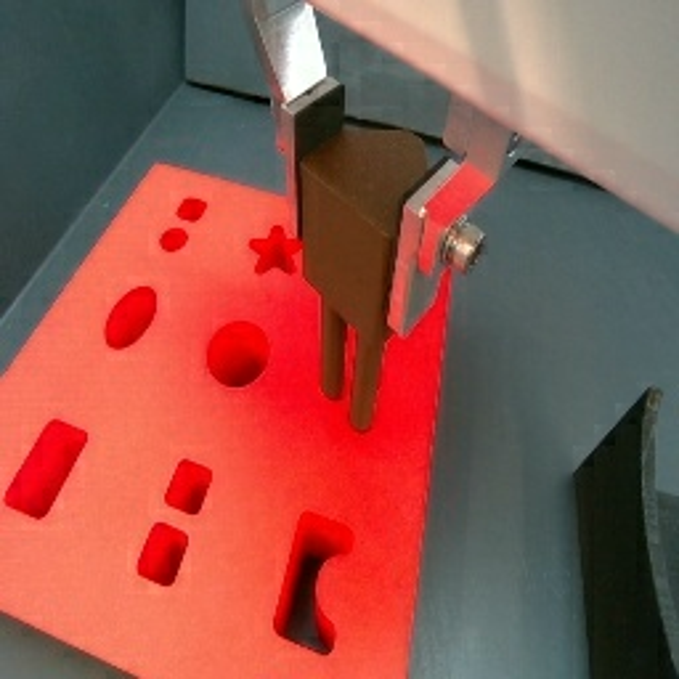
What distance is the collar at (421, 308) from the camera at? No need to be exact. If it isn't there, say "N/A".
N/A
